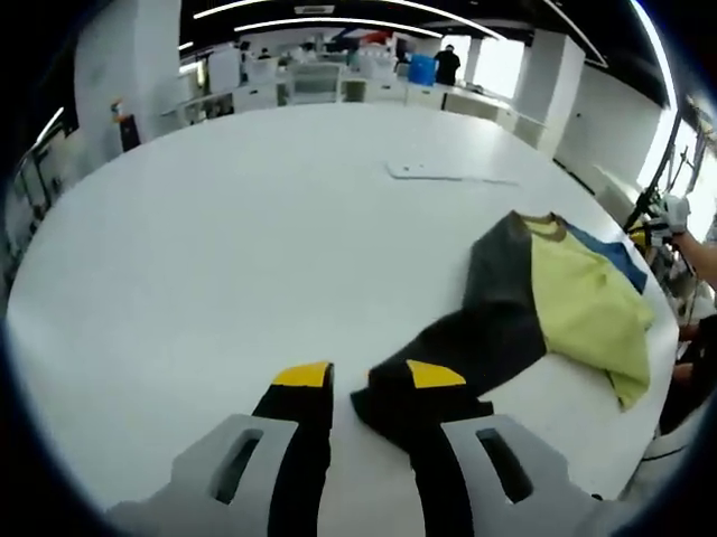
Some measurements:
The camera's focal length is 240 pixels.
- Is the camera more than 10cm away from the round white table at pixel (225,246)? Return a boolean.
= true
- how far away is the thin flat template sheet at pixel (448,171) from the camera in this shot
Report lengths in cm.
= 38.5
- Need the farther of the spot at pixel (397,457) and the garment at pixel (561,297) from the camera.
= garment at pixel (561,297)
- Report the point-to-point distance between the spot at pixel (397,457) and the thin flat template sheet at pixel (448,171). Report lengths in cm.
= 41.4
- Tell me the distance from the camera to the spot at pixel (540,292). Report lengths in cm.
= 21.6
